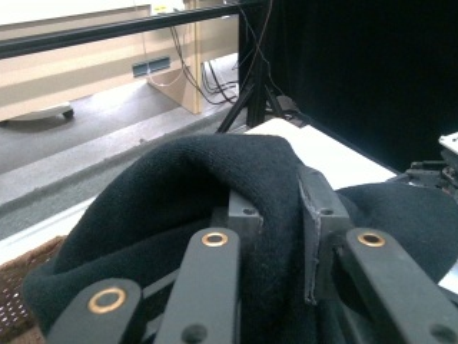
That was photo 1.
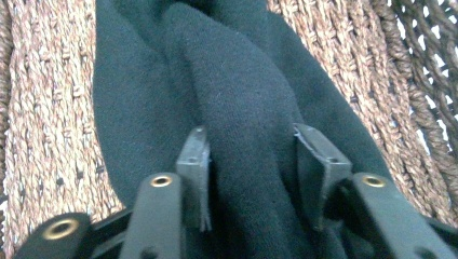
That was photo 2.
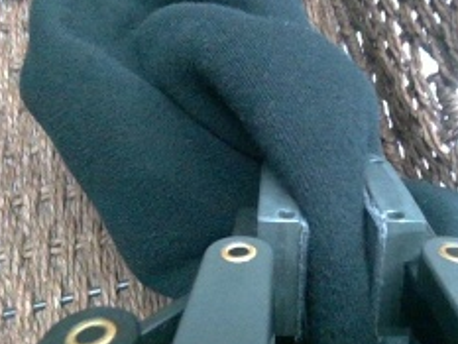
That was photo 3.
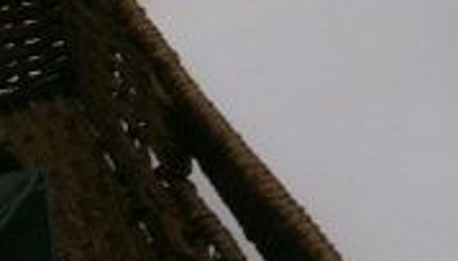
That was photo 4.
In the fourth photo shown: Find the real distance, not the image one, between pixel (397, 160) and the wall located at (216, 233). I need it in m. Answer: 0.15 metres
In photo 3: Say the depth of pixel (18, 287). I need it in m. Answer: 0.19 metres
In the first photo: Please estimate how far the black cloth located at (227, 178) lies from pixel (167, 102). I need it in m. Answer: 2.08 metres
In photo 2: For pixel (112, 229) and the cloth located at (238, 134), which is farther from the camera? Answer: the cloth located at (238, 134)
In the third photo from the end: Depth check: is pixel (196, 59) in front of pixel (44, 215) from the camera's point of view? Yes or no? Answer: yes
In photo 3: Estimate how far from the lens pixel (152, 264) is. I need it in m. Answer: 0.12 metres
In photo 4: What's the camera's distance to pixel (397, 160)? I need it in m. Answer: 0.31 metres
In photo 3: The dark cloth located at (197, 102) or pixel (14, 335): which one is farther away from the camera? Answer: pixel (14, 335)
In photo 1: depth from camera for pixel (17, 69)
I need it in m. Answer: 1.23 metres
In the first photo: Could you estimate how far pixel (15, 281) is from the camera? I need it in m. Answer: 0.36 metres
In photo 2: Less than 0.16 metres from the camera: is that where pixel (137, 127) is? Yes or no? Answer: yes
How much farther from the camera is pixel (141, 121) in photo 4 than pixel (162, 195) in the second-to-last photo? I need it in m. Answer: 0.11 metres
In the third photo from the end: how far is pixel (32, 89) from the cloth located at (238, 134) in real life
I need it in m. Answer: 0.14 metres
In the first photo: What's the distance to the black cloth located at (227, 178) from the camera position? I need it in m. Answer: 0.09 metres
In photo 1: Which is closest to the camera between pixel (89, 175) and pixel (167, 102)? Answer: pixel (89, 175)
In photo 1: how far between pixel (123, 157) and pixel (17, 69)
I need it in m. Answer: 0.58 metres
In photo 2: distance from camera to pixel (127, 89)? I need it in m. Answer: 0.11 metres
